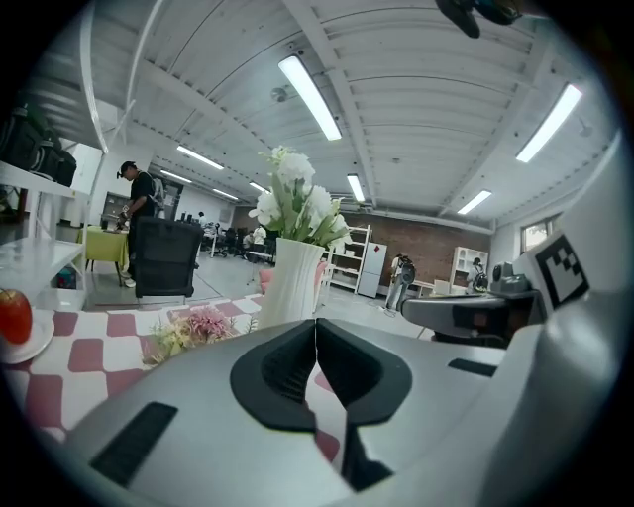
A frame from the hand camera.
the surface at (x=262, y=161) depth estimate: 10.9 ft
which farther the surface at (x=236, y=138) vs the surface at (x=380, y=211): the surface at (x=380, y=211)
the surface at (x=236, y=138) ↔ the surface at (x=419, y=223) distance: 17.6 ft
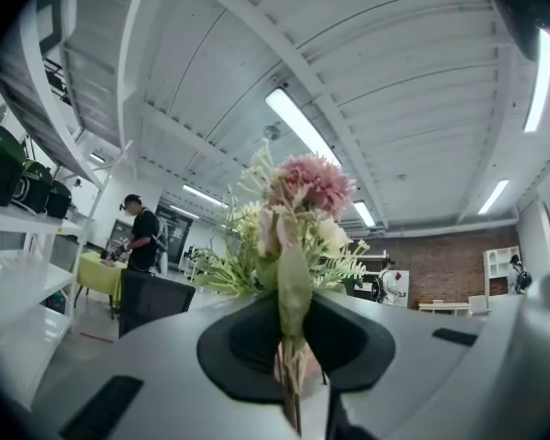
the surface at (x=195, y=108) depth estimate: 5.5 ft
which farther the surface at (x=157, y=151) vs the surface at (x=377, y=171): the surface at (x=157, y=151)
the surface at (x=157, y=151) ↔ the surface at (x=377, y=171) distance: 14.1 ft
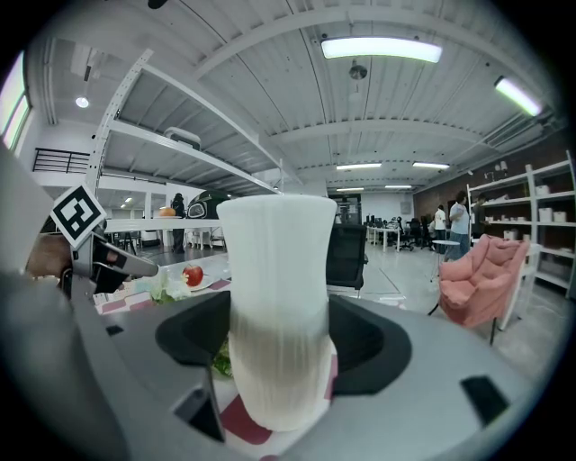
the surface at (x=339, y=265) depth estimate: 3.8 ft
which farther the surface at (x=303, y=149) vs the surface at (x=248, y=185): the surface at (x=303, y=149)
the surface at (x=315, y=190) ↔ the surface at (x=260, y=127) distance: 10.8 ft
